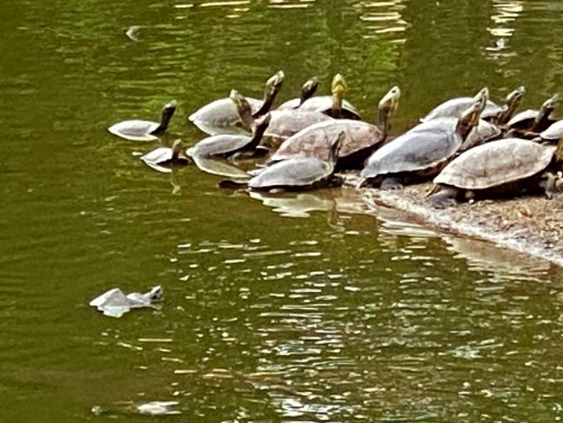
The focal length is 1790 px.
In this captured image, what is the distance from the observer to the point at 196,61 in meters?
12.9

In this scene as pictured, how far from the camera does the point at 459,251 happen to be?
352 inches

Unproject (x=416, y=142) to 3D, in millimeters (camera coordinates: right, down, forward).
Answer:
(755, -383, 9970)

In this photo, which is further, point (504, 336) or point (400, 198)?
point (400, 198)

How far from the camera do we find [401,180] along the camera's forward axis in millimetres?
10082

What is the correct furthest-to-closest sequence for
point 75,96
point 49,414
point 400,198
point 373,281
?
point 75,96
point 400,198
point 373,281
point 49,414

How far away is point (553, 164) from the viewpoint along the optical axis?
9.58 meters

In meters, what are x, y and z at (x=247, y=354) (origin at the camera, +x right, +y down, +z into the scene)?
(-0.14, 0.59, 7.38)

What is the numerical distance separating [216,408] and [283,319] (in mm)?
1091

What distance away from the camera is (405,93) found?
1203 centimetres

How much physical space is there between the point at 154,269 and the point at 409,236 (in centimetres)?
143

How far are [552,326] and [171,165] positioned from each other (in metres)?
3.40

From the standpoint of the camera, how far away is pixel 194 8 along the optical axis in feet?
48.1

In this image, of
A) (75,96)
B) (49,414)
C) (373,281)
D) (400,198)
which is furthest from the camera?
(75,96)

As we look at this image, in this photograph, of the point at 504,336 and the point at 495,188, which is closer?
the point at 504,336

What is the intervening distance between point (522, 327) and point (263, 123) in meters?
3.42

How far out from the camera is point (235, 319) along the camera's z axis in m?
7.83

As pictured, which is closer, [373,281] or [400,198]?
[373,281]

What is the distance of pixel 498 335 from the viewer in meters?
7.61

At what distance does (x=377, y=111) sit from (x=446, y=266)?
2684 millimetres

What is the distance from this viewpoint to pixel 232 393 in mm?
6937

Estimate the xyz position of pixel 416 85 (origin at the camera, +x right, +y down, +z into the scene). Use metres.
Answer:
(0.92, -0.86, 12.20)

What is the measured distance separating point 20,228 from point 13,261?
1.78 feet
